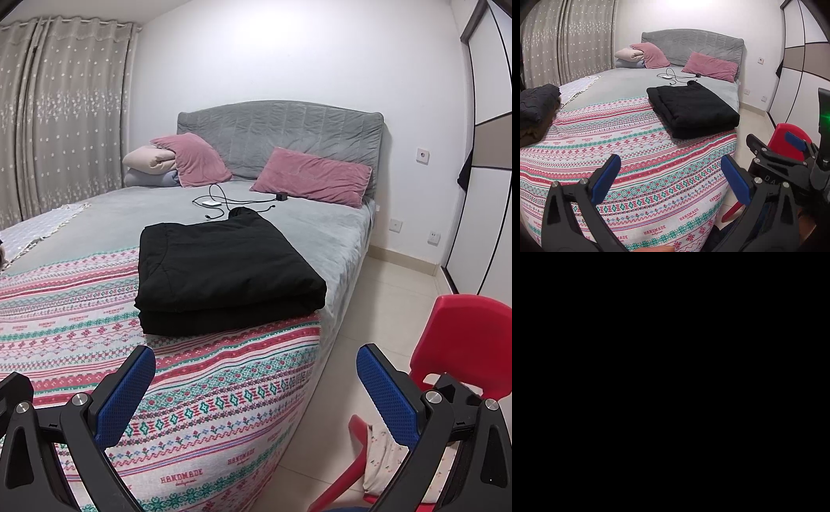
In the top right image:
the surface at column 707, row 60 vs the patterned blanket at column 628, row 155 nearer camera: The patterned blanket at column 628, row 155
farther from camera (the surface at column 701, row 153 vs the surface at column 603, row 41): The surface at column 603, row 41
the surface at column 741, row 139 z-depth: 108 centimeters
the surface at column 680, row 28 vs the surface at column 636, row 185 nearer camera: The surface at column 636, row 185
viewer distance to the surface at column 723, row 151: 33 centimeters
